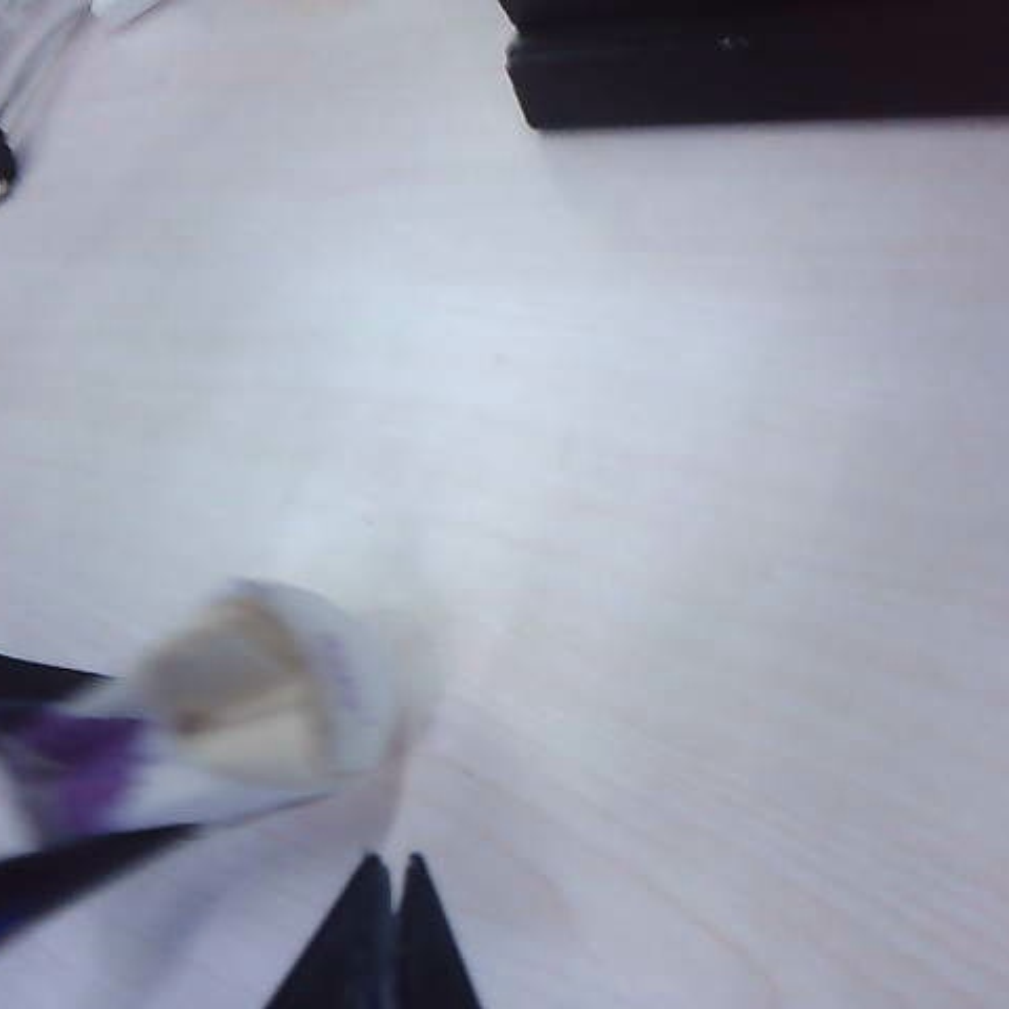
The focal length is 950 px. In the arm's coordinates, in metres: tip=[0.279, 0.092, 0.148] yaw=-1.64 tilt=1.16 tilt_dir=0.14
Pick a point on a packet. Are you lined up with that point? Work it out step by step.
Packet: at (238, 717)
Going straight down, the gripper lands at: (713, 993)
Offset right in the picture ~ -0.075 m
Offset up in the picture ~ 0.045 m
Picture right, in the arm's axes = (cos(yaw), sin(yaw)) = (cos(-1.64), sin(-1.64)) = (-0.069, -0.998)
Picture up, in the arm's axes = (-sin(yaw), cos(yaw)) = (0.998, -0.069)
Move = offset right * picture right + offset up * picture up = -0.075 * (-0.069, -0.998) + 0.045 * (0.998, -0.069) = (0.050, 0.072) m
Goal = tip + move = (0.279, 0.092) + (0.050, 0.072) = (0.329, 0.164) m
Distance to move = sqrt(0.050**2 + 0.072**2) = 0.088 m
Lined up (within 0.02 m)? 0.088 >= 0.02, so no
